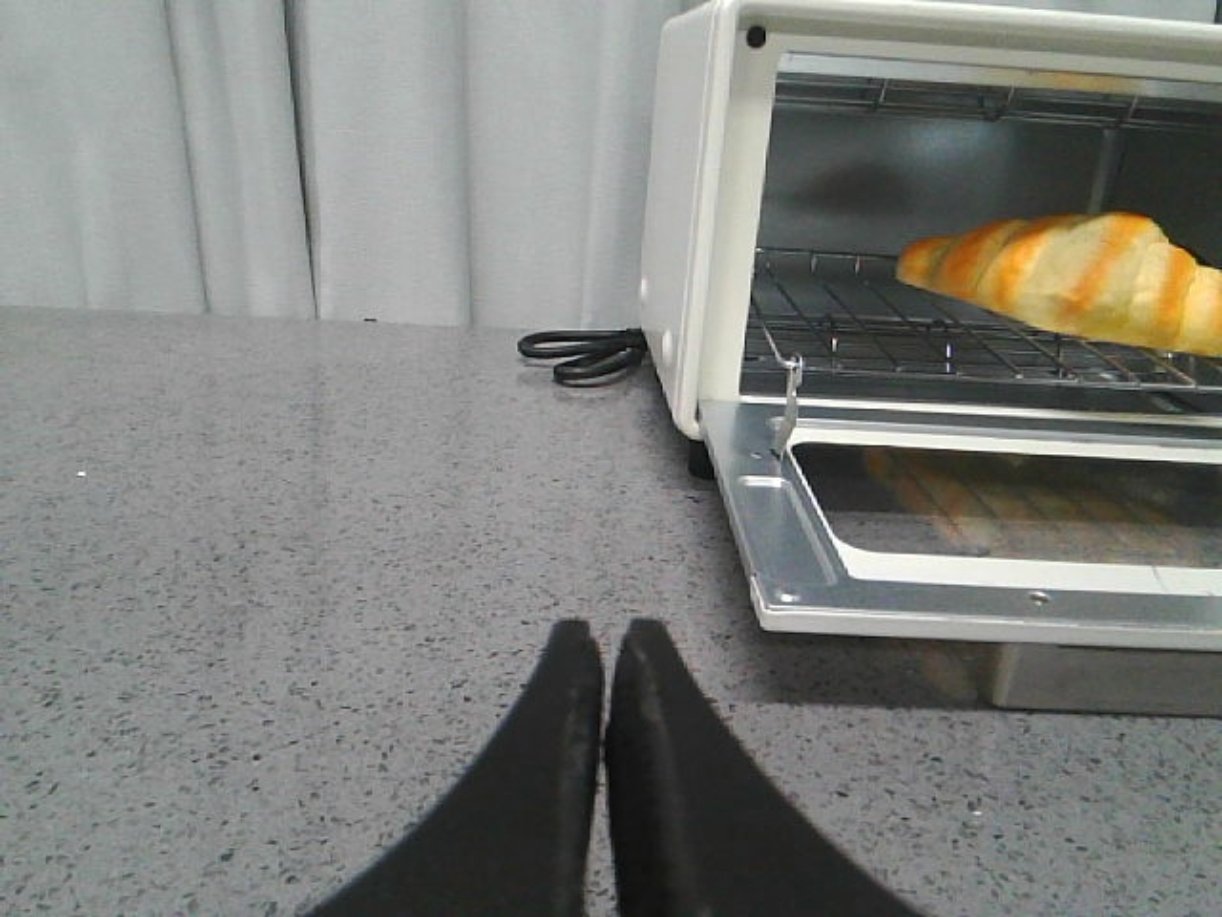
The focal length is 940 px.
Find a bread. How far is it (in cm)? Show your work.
Position in the image: (1104, 277)
Edges: (1056, 331), (1073, 216)
Size in the image = √((1073 - 1056)² + (331 - 216)²) = 116 px
Actual size ≈ 5.3 cm
Distance from the camera = focal length × actual size / size in the image = 940 × 5.3 / 116 = 42.9 cm
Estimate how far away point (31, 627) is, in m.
0.29
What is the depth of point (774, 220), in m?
0.60
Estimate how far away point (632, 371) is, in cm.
58.4
